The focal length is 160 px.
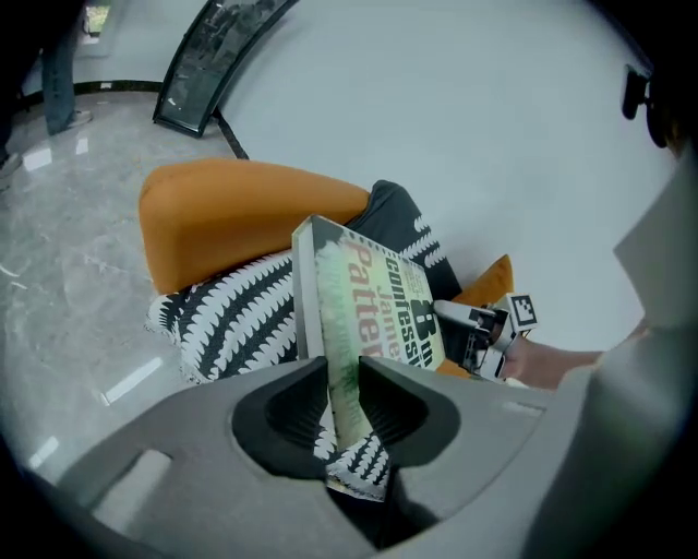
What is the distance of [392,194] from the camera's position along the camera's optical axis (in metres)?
0.530

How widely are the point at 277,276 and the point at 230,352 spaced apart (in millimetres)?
168

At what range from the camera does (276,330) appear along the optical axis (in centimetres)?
26.8

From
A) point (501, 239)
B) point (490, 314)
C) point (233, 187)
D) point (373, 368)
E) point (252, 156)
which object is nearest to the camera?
point (373, 368)

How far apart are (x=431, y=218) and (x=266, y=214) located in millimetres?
566

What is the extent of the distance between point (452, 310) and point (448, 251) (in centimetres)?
43.4

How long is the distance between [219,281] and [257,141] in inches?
36.48

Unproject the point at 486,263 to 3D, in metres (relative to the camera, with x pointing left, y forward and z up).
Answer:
(-0.542, 0.535, 0.057)

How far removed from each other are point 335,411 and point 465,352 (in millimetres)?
231

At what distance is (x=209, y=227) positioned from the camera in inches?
5.78

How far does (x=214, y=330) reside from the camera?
0.676ft

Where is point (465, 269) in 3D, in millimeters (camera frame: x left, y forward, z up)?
(-456, 568, 35)

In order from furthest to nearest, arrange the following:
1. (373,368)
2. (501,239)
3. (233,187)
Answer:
(501,239) → (233,187) → (373,368)

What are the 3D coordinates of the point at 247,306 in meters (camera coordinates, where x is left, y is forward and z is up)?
(0.174, 0.253, -0.048)

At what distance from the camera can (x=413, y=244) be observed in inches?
21.84

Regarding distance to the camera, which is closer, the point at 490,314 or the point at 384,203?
the point at 490,314

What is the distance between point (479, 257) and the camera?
53.6 centimetres

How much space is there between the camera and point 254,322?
251 mm

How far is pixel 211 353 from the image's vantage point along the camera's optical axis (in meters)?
0.194

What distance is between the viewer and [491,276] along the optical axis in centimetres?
42.9

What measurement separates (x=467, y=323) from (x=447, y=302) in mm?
45

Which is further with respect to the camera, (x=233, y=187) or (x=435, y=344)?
(x=435, y=344)

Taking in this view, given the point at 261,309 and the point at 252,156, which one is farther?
the point at 252,156
